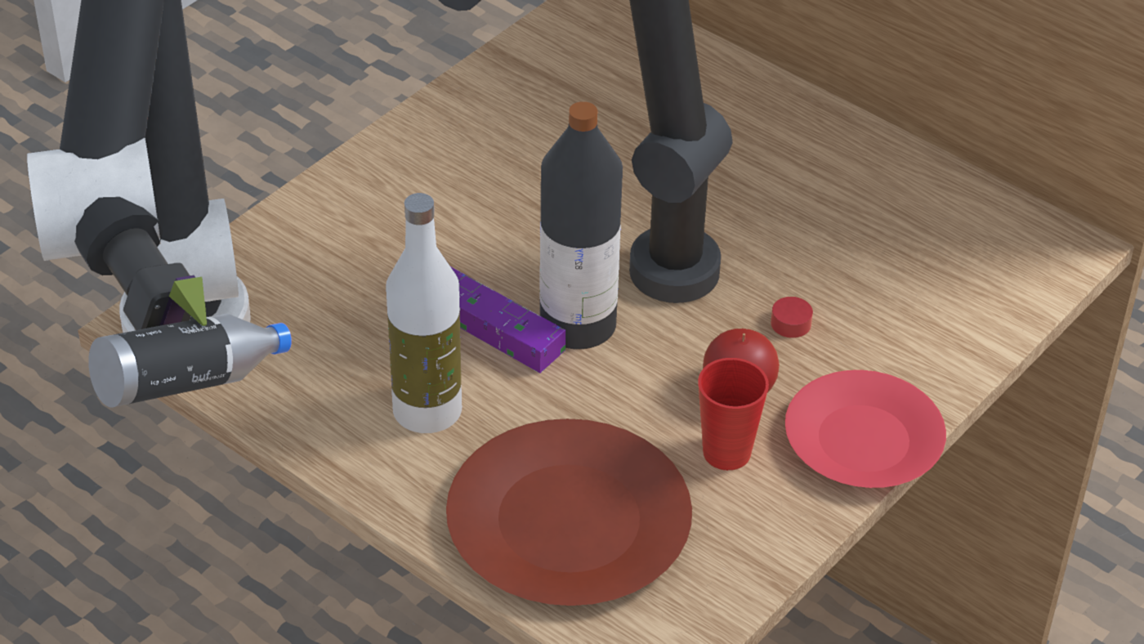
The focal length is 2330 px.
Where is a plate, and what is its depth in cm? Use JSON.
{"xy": [569, 512], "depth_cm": 244.8}
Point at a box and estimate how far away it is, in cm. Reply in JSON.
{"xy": [508, 325], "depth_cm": 260.2}
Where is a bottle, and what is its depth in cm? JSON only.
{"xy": [580, 231], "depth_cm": 250.0}
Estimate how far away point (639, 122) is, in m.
2.91
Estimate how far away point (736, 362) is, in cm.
246.7
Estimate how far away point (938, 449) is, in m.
2.50
